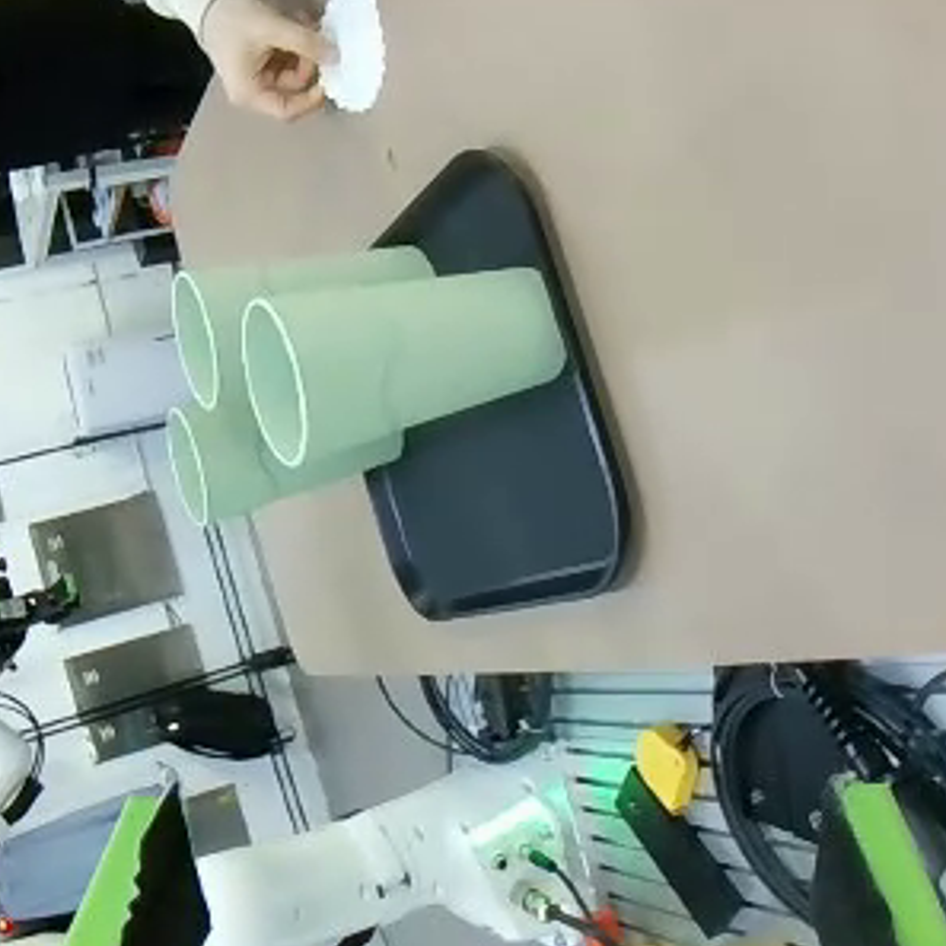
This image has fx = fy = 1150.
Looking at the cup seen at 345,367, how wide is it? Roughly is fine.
7 centimetres, roughly.
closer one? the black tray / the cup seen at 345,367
The cup is closer.
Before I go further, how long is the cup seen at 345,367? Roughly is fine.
It comes to about 17 centimetres.
